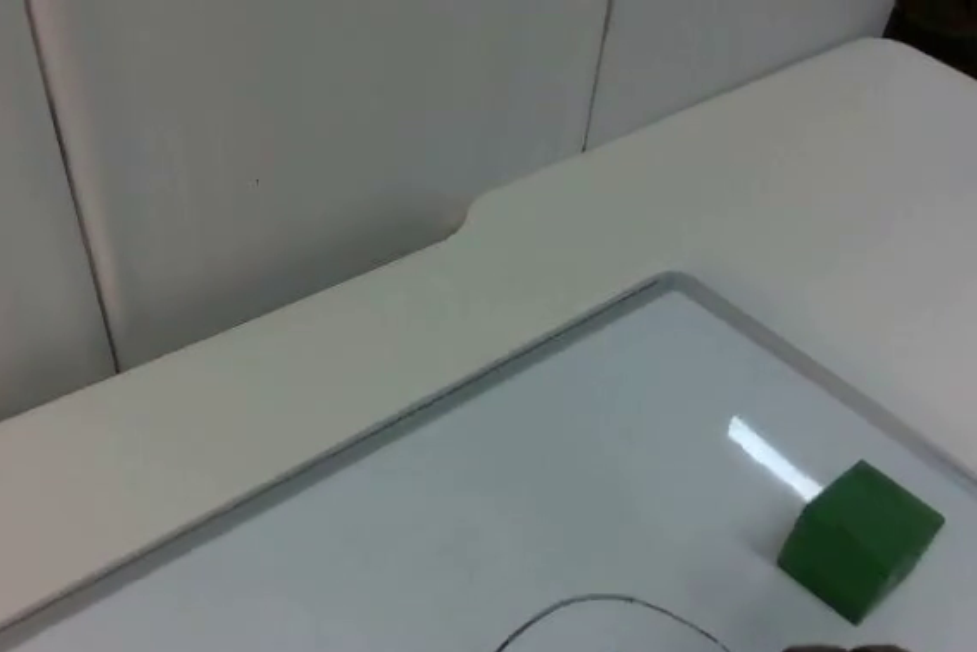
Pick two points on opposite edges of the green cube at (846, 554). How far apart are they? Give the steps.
Real size ≈ 6.8 cm
Edge pixels: (815, 596), (898, 485)
Size in the image = sqrt((898 - 815)^2 + (596 - 485)^2) = 139 px
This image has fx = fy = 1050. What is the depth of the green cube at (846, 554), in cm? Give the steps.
Depth = focal length * real size / size in the image = 1050 * 6.8 / 139 = 51.4 cm
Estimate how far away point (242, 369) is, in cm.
64.5
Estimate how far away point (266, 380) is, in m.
0.640
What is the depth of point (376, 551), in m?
0.548
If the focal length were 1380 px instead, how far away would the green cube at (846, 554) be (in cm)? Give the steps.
Depth = focal length * real size / size in the image = 1380 * 6.8 / 139 = 67.5 cm
